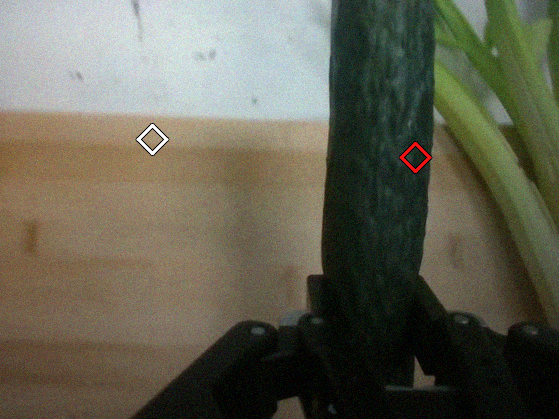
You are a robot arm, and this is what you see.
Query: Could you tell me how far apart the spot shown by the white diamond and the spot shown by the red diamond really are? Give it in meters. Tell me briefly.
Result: It comes to 0.226 meters.
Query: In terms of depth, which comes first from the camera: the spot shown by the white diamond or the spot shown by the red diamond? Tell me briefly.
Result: The spot shown by the red diamond sits closer.
